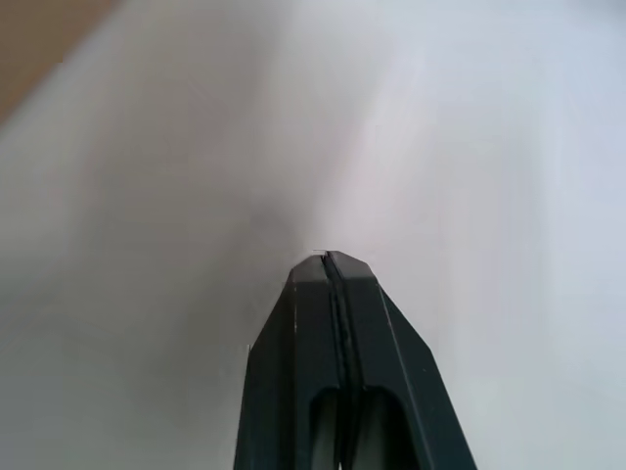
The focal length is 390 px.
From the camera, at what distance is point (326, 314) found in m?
0.066

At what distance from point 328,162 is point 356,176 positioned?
0.037 feet

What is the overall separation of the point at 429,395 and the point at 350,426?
0.044 feet

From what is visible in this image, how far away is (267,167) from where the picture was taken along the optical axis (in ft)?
0.398

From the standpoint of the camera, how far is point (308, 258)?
0.285ft

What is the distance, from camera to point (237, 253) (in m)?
0.105

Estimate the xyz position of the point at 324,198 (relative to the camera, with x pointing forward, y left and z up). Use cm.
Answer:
(12.5, -0.6, 1.2)

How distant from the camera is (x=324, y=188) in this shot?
4.98 inches

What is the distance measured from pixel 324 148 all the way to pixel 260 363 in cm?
8.8

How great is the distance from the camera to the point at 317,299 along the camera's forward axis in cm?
6.9

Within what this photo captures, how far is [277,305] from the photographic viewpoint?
71 millimetres

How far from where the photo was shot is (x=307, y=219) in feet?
0.390

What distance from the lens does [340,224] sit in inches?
4.84

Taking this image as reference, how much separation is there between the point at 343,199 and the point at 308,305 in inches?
2.59

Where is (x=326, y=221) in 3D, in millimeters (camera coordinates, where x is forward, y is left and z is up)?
(121, -6, 4)

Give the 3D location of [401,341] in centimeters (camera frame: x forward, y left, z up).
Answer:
(6.5, -1.6, -1.8)
